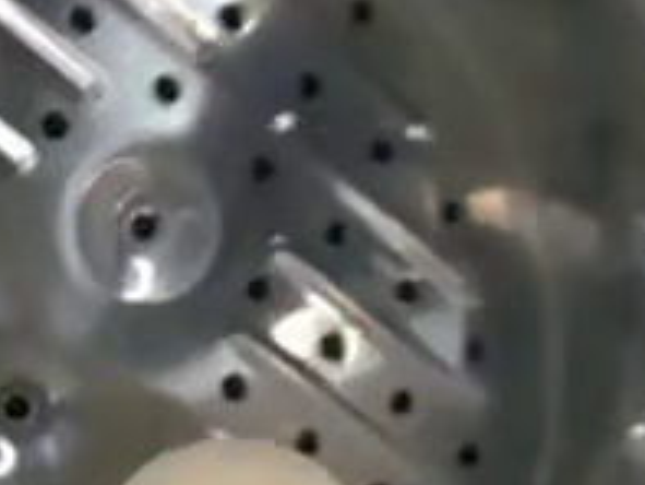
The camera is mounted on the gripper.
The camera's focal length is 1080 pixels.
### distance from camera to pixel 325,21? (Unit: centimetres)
Roughly 27.0 cm.

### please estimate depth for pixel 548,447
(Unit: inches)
Roughly 11.5 in.

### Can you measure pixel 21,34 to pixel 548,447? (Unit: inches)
Roughly 6.7 in.

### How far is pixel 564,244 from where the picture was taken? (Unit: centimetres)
Roughly 28.3 cm.

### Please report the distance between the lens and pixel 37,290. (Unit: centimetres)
Roughly 24.6 cm.

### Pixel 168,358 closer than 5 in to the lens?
No.

